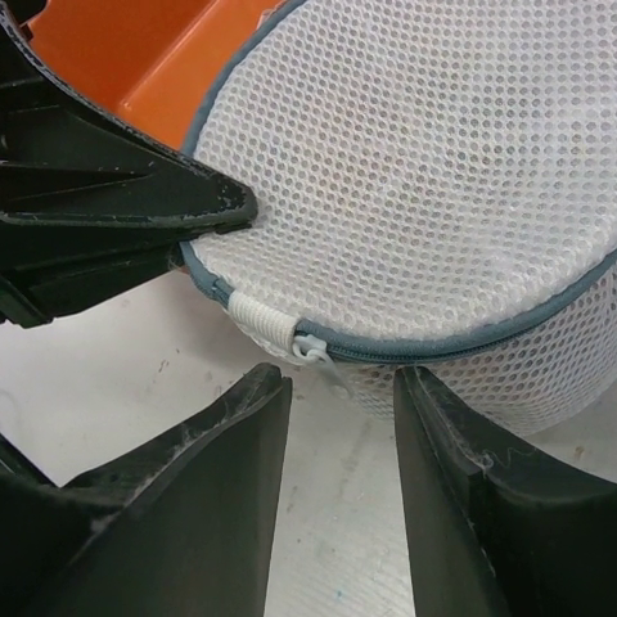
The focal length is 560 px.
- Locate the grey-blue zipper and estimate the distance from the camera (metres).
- (530, 328), 0.141m
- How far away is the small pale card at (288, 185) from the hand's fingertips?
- I can't spot any small pale card.
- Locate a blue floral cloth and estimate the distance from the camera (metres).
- I can't see the blue floral cloth here.
